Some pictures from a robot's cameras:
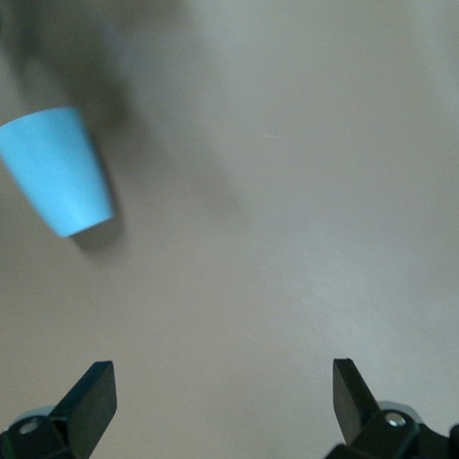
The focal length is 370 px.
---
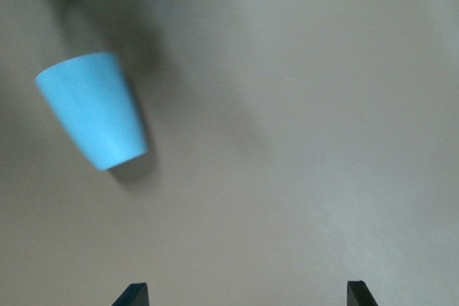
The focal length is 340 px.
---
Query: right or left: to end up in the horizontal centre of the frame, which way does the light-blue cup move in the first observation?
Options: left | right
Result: right
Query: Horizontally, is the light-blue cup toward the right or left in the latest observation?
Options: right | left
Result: left
